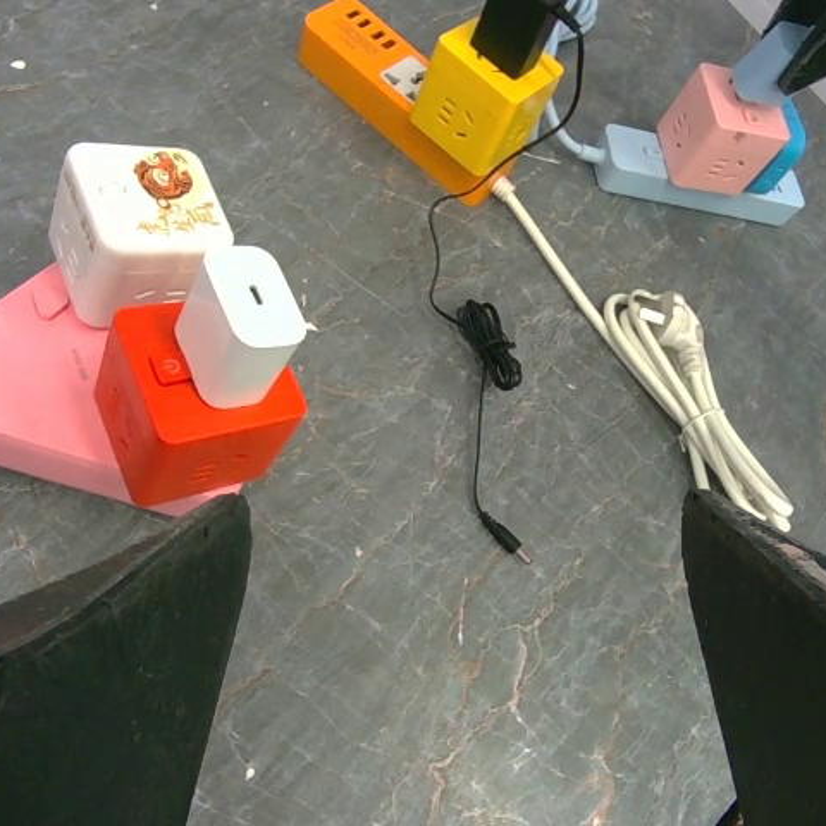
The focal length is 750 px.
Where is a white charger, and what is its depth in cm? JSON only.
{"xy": [240, 319], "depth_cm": 24.7}
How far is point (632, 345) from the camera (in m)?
0.46
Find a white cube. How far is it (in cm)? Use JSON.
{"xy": [140, 222], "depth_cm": 29.5}
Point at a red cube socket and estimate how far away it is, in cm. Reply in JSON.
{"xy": [190, 448], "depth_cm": 26.8}
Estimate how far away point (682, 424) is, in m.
0.45
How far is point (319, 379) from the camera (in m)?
0.40
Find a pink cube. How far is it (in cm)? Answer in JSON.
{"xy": [721, 133], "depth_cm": 48.4}
